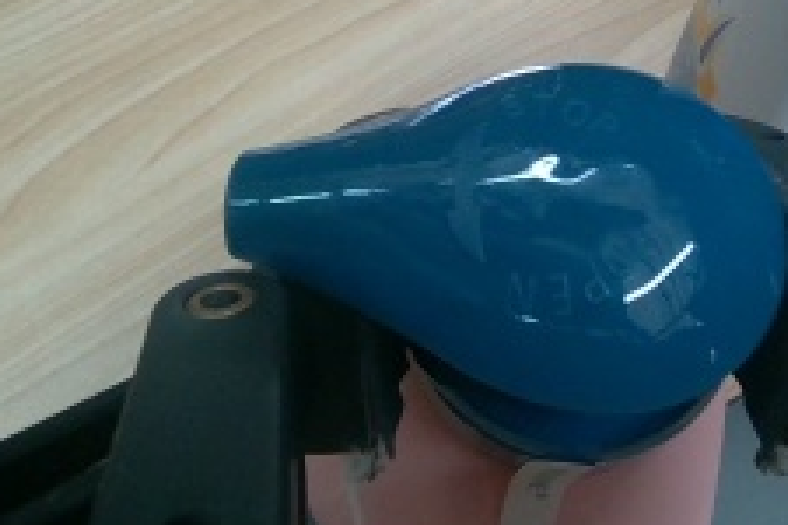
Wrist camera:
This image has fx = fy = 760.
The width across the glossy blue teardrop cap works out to 4.3cm.
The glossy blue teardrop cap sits 7.4cm from the camera.
